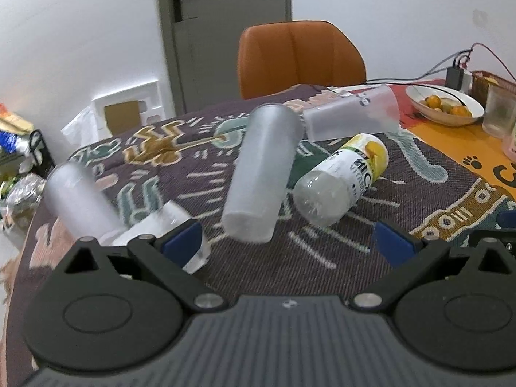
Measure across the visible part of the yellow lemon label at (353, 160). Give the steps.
Real size ≈ 5.5 cm
Endpoints: (340, 147), (374, 181)
Size in the image = √((374 - 340)² + (181 - 147)²) = 48 px
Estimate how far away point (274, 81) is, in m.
0.81
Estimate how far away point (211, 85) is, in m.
1.66
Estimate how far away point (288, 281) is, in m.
0.23
